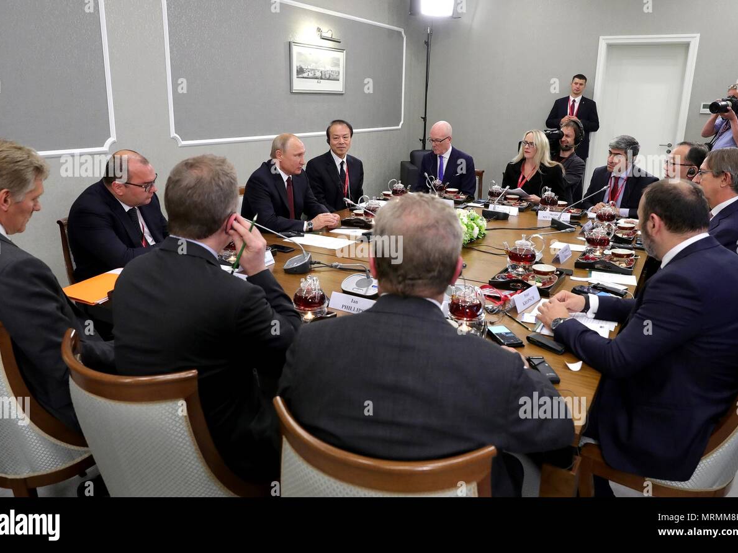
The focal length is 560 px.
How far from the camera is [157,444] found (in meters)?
1.24

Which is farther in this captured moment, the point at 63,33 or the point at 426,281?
the point at 63,33

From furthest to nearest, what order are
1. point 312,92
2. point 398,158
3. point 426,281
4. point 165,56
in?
point 398,158, point 312,92, point 165,56, point 426,281

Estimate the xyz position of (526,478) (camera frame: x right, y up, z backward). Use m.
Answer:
(0.41, -0.53, -1.47)

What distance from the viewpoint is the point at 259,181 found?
3540mm

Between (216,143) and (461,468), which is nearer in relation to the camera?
(461,468)

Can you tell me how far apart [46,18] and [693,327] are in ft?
12.0

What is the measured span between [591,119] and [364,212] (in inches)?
170

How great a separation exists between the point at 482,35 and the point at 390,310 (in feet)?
23.1

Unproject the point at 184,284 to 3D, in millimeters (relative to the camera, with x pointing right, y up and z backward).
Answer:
(-451, -20, -1367)

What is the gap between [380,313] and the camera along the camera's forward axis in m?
1.09

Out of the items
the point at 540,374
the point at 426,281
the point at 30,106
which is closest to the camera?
the point at 426,281

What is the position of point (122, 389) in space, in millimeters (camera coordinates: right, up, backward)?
(-507, -233, -1152)

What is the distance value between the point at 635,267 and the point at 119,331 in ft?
7.51

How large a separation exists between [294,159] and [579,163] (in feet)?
9.07

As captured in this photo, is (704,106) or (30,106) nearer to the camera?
(30,106)

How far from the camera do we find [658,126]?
6.75 metres

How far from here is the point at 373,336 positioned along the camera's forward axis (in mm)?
1046

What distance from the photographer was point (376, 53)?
664 cm

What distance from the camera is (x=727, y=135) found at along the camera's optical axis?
537cm

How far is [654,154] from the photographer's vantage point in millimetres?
6873

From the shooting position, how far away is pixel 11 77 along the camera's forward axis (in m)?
3.16
